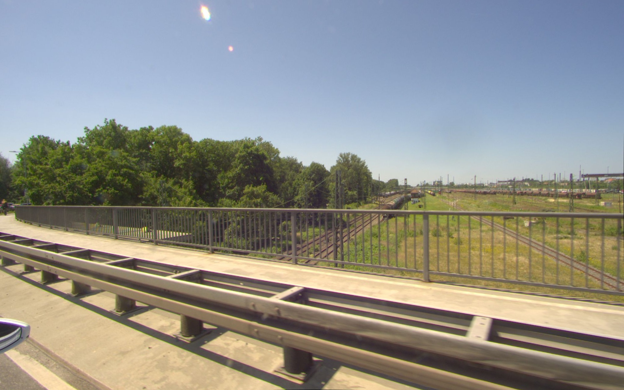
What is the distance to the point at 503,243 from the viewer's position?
54.2 m

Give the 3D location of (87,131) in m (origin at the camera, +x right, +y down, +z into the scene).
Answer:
(-45.26, -13.42, 64.22)

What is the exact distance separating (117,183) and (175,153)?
19.9 meters

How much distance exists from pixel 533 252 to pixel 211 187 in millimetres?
65483

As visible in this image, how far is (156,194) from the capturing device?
2016 inches

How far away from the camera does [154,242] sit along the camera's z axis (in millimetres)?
8790

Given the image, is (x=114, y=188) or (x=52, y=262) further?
(x=114, y=188)

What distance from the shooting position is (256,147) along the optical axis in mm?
74103

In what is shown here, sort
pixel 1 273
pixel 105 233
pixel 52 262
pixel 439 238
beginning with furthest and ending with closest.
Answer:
pixel 439 238, pixel 105 233, pixel 1 273, pixel 52 262

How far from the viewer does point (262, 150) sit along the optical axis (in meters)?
76.3

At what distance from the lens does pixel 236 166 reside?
2820 inches

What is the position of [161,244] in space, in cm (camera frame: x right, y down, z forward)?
(-401, 111, 847)

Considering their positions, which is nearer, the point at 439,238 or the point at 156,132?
the point at 439,238

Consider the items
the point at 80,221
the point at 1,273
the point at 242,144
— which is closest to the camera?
the point at 1,273

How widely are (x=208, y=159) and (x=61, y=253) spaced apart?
7531cm

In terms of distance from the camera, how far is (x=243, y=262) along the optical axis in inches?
1707

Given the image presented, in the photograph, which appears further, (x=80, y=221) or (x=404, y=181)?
(x=404, y=181)

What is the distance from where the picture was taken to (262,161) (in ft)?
247

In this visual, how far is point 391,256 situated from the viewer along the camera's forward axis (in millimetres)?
40670

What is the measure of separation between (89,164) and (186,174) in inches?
766

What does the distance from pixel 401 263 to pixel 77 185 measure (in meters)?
41.8

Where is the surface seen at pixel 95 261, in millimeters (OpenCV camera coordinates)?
(-3234, 861, 4745)

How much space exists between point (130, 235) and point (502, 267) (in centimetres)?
4045
